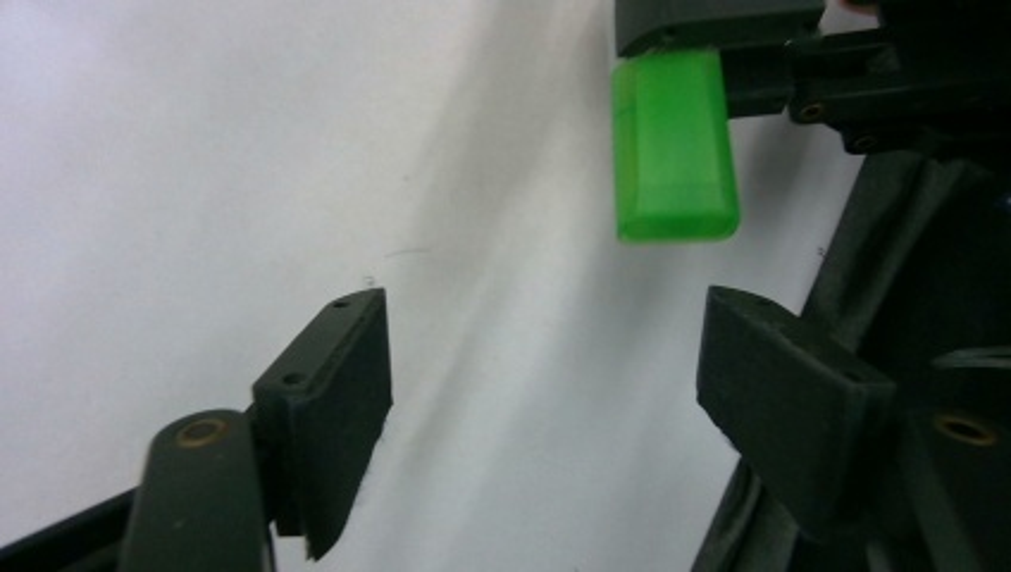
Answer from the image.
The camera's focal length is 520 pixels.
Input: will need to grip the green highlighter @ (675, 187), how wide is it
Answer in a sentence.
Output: For the green highlighter @ (675, 187), the width is 2.4 cm.
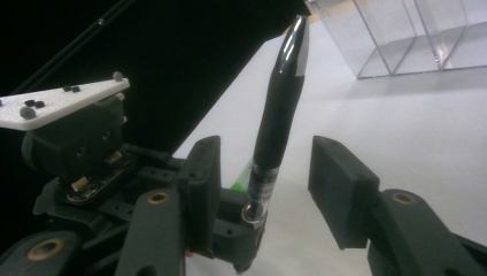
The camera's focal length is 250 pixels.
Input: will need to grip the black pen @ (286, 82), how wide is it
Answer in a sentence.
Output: For the black pen @ (286, 82), the width is 1.1 cm.
